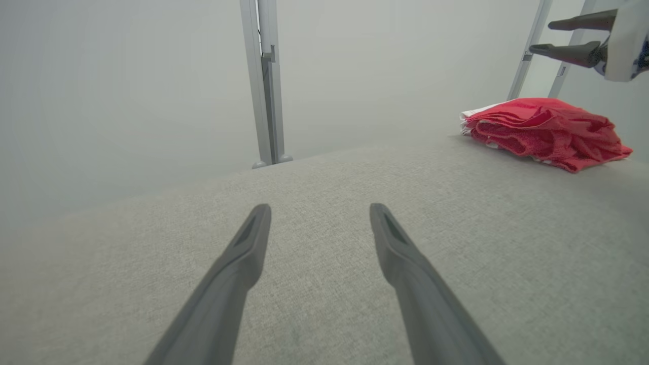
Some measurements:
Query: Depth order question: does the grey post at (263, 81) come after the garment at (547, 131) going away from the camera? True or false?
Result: true
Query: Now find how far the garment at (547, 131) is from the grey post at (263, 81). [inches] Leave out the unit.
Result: 21.1
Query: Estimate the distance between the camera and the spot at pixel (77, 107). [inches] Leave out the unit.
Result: 16.9
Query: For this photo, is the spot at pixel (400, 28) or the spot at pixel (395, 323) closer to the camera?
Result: spot at pixel (395, 323)
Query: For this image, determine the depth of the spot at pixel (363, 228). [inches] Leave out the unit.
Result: 8.2
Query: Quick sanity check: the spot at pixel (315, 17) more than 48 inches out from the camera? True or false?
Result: false
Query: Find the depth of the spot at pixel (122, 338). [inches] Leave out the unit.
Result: 5.1
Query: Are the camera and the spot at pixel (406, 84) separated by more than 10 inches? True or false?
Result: true
